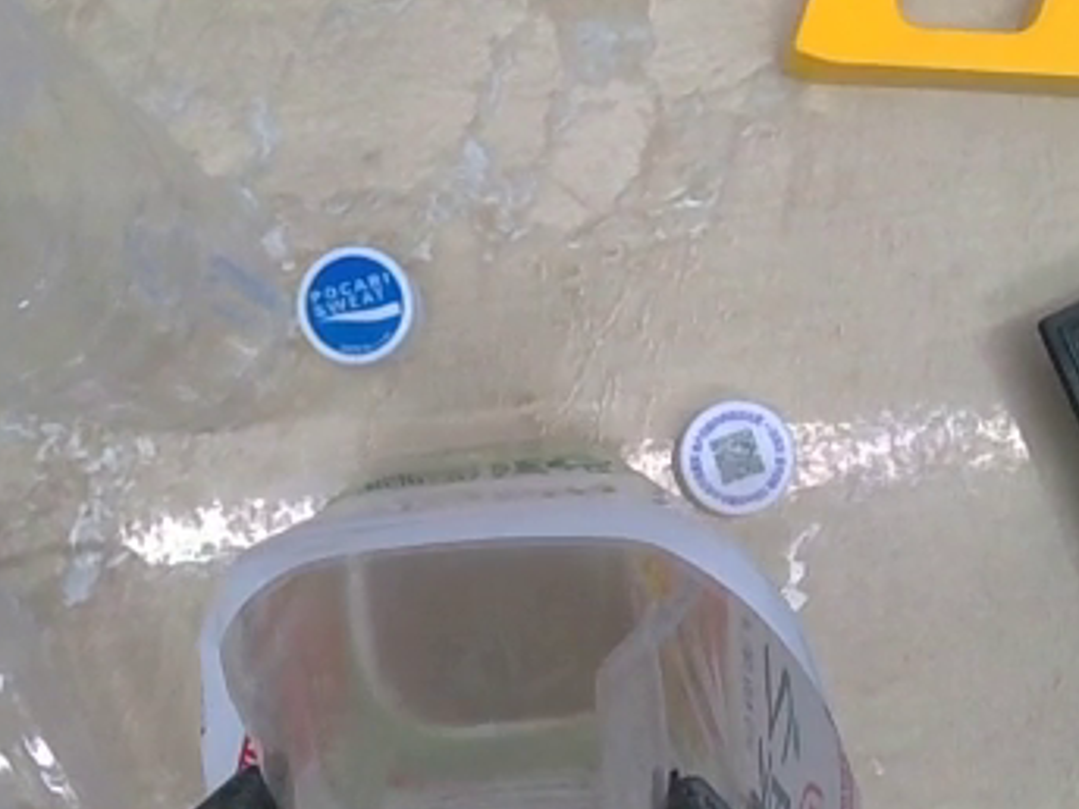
After rotating this photo by 180 degrees, is the white cap near (x=732, y=449) to the left or right of the blue cap near (x=356, y=305)?
left
To stop the blue cap near (x=356, y=305) from being pushed sideways into the white cap near (x=732, y=449), which side of the blue cap near (x=356, y=305) should a stopper go on, right or left, as the camera sees it?
right
Printing this photo line by line beginning at the top, would the labelled bottle near (x=465, y=653) start printing later than the white cap near (x=732, y=449)?
yes
